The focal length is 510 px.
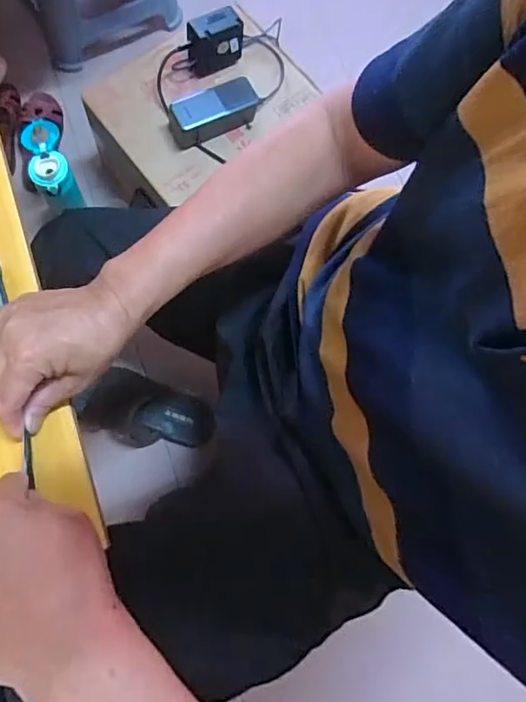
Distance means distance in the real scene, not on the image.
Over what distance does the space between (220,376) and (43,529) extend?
0.932 ft

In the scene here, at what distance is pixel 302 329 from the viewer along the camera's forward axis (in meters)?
0.510

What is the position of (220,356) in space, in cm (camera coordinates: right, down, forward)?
(-5.2, -0.4, 55.3)

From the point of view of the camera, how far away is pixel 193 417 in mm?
887

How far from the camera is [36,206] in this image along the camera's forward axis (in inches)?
34.98

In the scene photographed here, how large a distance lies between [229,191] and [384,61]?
140 mm

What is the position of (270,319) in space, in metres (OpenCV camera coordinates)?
(0.001, -0.041, 0.527)

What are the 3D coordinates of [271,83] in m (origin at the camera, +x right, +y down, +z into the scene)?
(0.010, -0.443, 0.777)

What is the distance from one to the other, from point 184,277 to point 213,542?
219mm

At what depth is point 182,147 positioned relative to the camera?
0.739 meters

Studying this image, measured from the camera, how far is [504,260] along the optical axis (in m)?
0.274

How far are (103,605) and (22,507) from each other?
7.1 centimetres

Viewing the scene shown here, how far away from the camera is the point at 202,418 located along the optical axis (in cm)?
88.8

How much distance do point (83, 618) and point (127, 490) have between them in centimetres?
63.1

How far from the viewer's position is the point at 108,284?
1.241 ft

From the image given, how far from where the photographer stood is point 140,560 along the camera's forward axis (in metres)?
0.427

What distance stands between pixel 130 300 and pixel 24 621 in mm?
207

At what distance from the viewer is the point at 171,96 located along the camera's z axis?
0.764m
